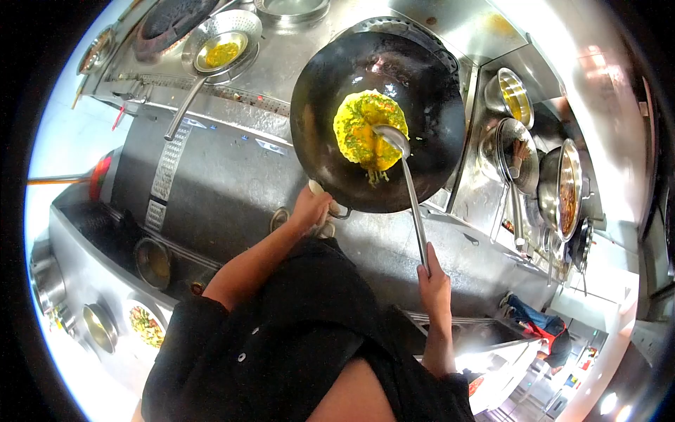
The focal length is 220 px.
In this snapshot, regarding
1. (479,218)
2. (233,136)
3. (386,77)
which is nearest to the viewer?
(386,77)

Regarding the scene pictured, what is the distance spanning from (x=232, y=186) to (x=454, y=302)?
6.916ft

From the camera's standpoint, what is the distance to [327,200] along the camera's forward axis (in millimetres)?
464

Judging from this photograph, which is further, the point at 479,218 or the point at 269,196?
the point at 269,196

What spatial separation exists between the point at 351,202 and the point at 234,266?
32.3 cm

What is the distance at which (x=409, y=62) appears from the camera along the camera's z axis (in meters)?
0.457

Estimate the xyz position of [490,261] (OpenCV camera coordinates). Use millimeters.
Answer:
(1449, 392, 1963)

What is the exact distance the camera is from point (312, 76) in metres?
0.397

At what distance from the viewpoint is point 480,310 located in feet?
6.478

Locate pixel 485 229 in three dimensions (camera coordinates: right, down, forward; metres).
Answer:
(0.565, 0.021, 0.811)

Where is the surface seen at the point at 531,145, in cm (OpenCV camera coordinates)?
(73.0, -32.9, 62.4)

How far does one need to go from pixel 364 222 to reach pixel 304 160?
3.497 ft

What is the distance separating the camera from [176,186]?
3.644 feet

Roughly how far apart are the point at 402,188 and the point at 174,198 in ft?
4.863

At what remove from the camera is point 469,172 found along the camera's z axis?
74.0 cm

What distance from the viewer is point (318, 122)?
1.604ft

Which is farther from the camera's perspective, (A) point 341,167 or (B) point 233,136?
(B) point 233,136

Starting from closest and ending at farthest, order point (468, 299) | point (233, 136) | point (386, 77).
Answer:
point (386, 77), point (233, 136), point (468, 299)

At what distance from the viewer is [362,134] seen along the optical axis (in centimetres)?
59.4

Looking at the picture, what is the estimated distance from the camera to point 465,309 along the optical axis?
188.6 centimetres

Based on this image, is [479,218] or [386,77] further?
[479,218]

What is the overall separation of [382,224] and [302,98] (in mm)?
1196

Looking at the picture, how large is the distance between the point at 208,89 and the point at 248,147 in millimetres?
756
